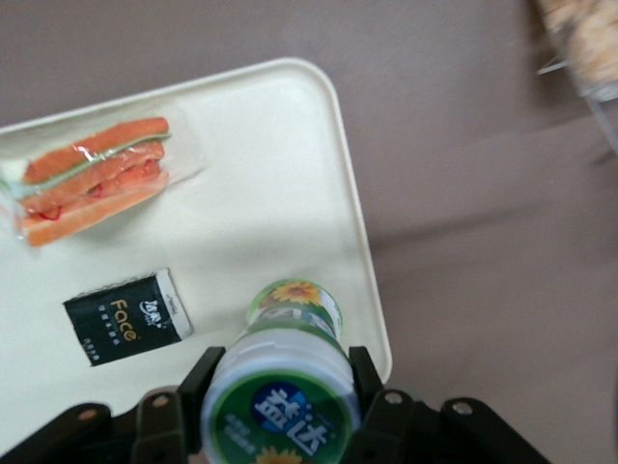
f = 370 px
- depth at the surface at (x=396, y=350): 30.9 cm.
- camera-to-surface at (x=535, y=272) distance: 29.7 cm.
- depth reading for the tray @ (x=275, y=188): 28.0 cm.
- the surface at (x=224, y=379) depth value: 11.5 cm.
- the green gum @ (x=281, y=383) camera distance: 11.4 cm.
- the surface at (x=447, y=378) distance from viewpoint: 31.5 cm.
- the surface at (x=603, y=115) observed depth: 27.3 cm.
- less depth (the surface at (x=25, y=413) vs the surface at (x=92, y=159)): The surface at (x=92, y=159).
